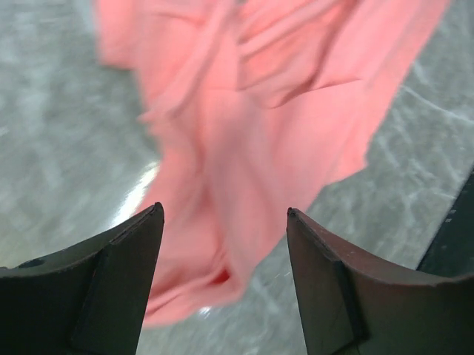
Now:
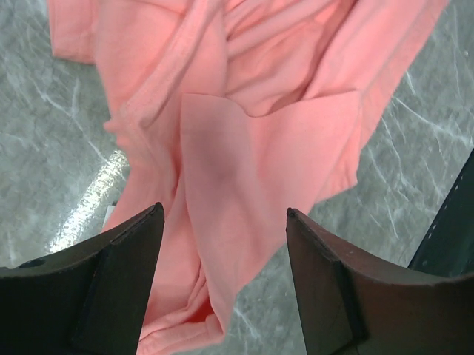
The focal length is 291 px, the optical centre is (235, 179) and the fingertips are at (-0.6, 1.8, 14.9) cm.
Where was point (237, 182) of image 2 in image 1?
[252, 167]
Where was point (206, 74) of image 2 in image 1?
[221, 73]
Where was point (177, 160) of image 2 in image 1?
[200, 146]
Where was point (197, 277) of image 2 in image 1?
[217, 250]
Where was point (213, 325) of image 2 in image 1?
[229, 286]
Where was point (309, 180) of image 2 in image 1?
[318, 162]
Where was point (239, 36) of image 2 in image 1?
[252, 39]
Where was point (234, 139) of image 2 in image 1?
[249, 126]
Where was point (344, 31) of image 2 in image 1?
[346, 28]
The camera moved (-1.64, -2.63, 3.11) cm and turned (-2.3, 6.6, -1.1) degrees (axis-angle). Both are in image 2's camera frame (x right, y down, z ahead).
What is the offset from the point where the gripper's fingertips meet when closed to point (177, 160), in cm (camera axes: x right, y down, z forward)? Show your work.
Match in image 1: (200, 146)
Lens distortion: small
Without the rotation = (200, 146) rotated by (2.3, -6.6, 1.1) degrees = (166, 132)
Disparity in y = 132 - 160 = -28 px
Pixels from centre = 132 - 179 = -47 px
Depth = (focal length · move down - pixels from centre · move ahead) / disparity = (291 · (-2.63) - (-47) · 3.11) / (-28) = (-765.33 - (-146.17)) / (-28) = -619.16 / (-28) = 22.1 cm
Right of the camera = (x - centre x) · depth / focal length = (177 - 235) · 22.1 / 291 = -4.4 cm
Down from the camera = (y - centre y) · depth / focal length = (160 - 179) · 22.1 / 291 = -1.4 cm
Offset = (right, down, depth) - fingertips = (-4.4, -1.4, 22.1) - (-0.6, 1.8, 14.9) = (-3.8, -3.2, 7.2) cm
Is that point where the fingertips would close? no
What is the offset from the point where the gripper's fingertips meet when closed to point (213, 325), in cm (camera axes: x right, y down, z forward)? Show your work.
Match in image 1: (229, 286)
Lens distortion: small
Without the rotation = (229, 286) rotated by (2.3, -6.6, 1.1) degrees = (194, 273)
Disparity in y = 273 - 325 = -52 px
Pixels from centre = 273 - 179 = 94 px
Depth = (focal length · move down - pixels from centre · move ahead) / disparity = (291 · (-2.63) - 94 · 3.11) / (-52) = (-765.33 - 292.34) / (-52) = -1057.67 / (-52) = 20.3 cm
Right of the camera = (x - centre x) · depth / focal length = (213 - 235) · 20.3 / 291 = -1.5 cm
Down from the camera = (y - centre y) · depth / focal length = (325 - 179) · 20.3 / 291 = 10.2 cm
Offset = (right, down, depth) - fingertips = (-1.5, 10.2, 20.3) - (-0.6, 1.8, 14.9) = (-0.9, 8.4, 5.4) cm
Is that point where the fingertips would close? no
